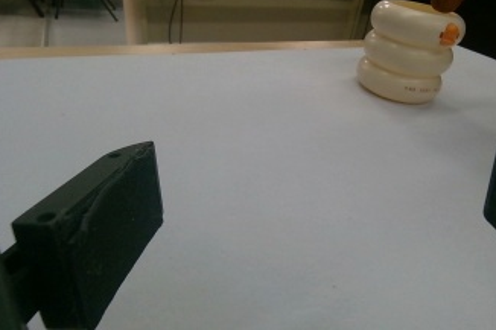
For this image, determine the depth of the cream holder @ <414, 37>. -> 34.2 centimetres
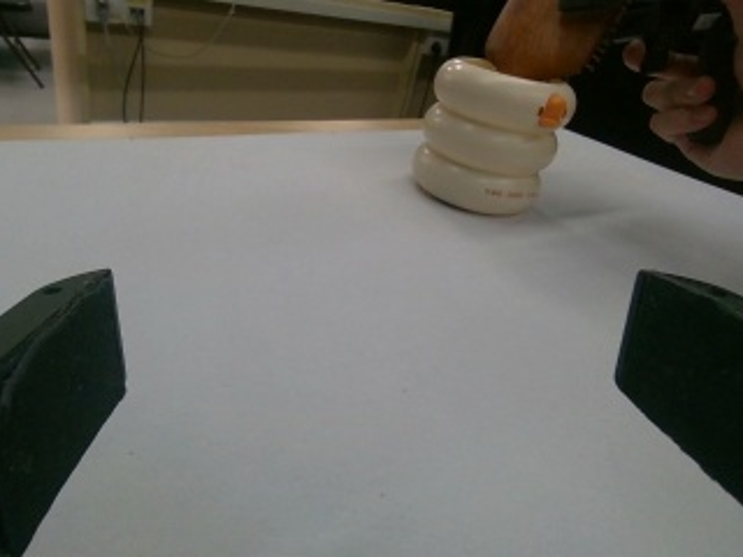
For this image, determine the depth of the cream holder. -> 34.5 centimetres
